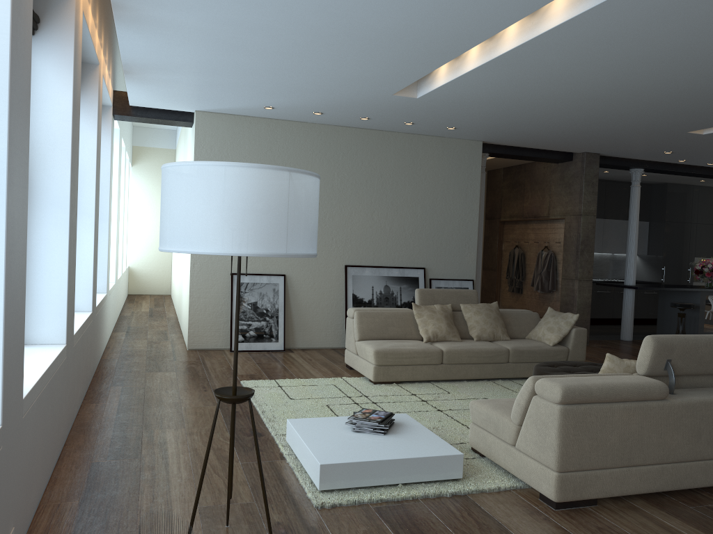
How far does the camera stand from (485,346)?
21.9ft

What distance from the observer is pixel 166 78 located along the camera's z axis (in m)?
6.18

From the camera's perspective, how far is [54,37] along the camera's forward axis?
3.98 meters

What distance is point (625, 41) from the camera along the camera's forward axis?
14.8 ft

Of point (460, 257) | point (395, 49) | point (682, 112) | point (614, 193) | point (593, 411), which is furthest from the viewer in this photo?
point (614, 193)

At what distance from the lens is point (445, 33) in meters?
4.51

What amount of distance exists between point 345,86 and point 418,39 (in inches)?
62.7

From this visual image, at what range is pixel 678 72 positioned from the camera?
5.22 m

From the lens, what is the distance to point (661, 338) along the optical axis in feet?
12.4

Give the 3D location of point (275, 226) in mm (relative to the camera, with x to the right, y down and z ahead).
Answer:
(-328, -165, 2494)

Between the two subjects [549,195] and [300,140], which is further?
[549,195]

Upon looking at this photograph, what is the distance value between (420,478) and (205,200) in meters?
2.17

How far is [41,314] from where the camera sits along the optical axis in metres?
4.04

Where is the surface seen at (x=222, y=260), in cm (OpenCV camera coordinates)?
(-170, -8, 785)

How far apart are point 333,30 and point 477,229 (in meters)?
4.94

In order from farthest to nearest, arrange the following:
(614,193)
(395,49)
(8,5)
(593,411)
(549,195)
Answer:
(614,193)
(549,195)
(395,49)
(593,411)
(8,5)

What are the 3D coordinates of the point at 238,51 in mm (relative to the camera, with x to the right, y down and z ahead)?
(-991, -1809, 5183)

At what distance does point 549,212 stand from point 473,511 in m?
7.72

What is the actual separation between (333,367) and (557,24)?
432 cm

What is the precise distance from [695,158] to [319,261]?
20.3 feet

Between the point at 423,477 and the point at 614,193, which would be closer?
the point at 423,477

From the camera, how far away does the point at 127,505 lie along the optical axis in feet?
10.6

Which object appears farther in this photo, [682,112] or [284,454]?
[682,112]
